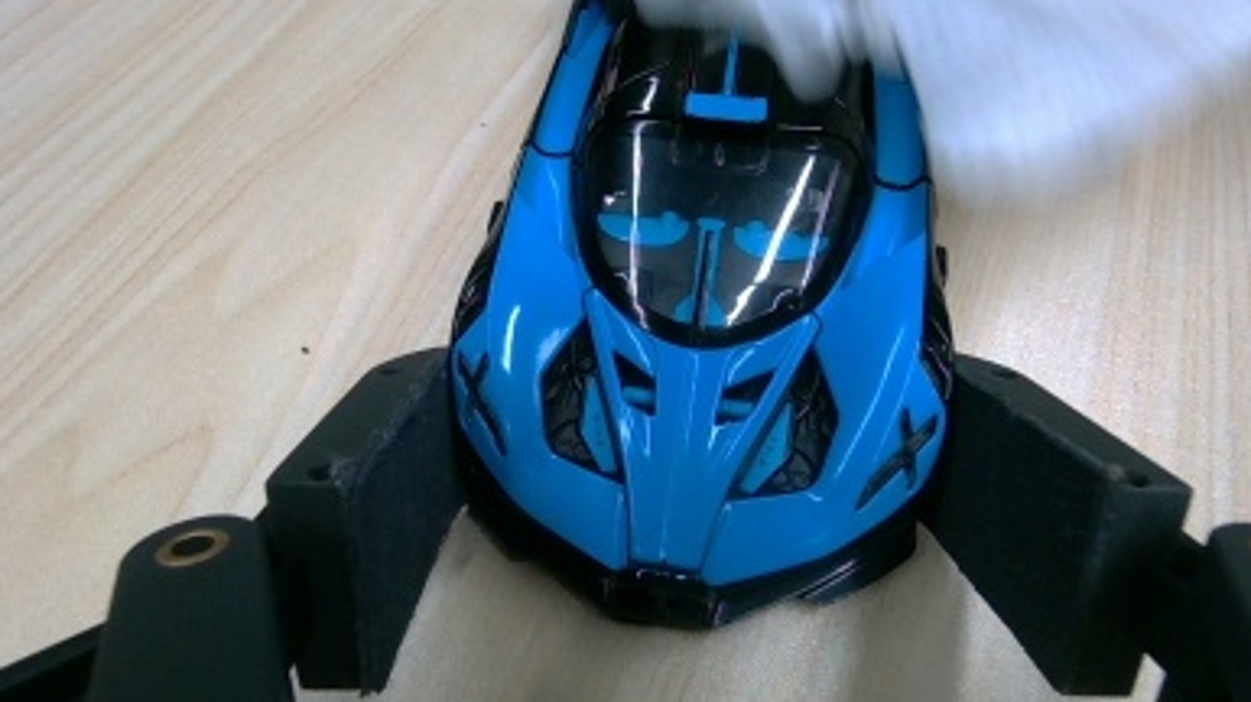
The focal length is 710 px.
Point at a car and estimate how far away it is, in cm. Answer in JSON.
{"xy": [703, 352], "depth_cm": 8.4}
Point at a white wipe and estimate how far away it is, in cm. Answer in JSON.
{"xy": [1060, 50], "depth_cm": 11.2}
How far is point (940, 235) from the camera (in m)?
0.128
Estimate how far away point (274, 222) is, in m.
0.138
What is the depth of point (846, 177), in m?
0.091
